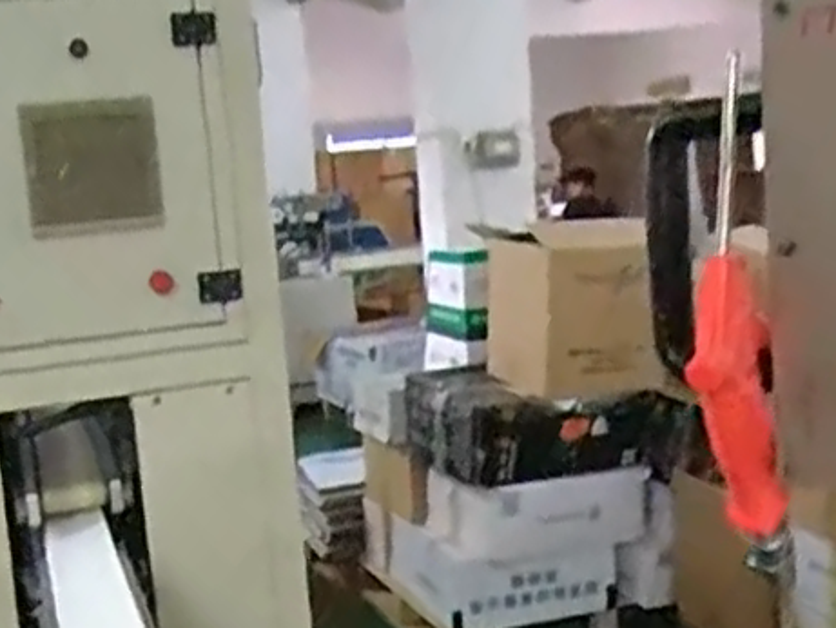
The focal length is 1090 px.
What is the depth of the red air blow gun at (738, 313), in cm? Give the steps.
Edges: (728, 55), (781, 573)
Real size: about 23.3 cm
Size in the image = sqrt((781 - 728)^2 + (573 - 55)^2) = 521 px
Depth = focal length * real size / size in the image = 1090 * 23.3 / 521 = 48.7 cm
